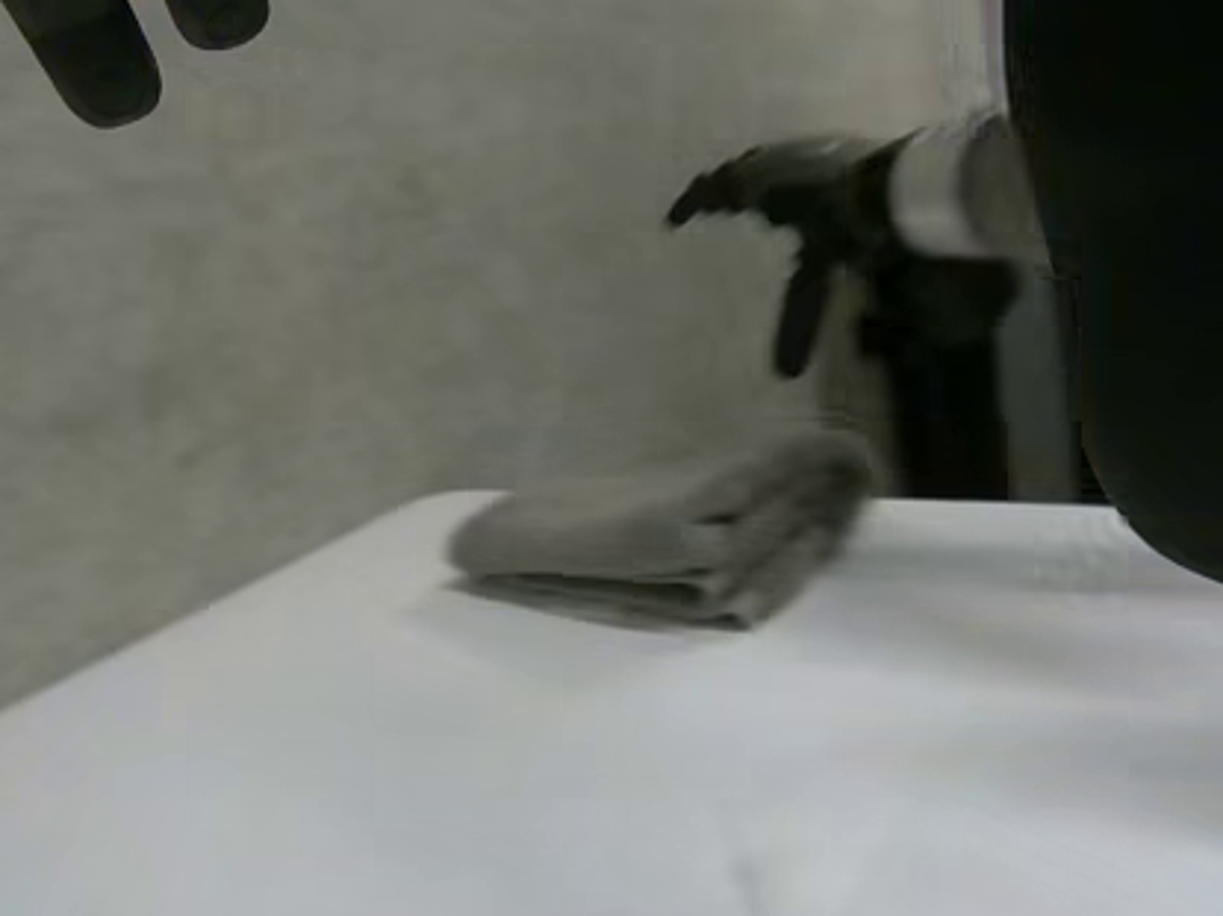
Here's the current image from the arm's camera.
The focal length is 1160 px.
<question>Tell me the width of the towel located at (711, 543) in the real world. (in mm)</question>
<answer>84</answer>
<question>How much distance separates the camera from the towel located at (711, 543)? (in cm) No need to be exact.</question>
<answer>62</answer>
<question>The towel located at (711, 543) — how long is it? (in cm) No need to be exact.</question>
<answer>23</answer>
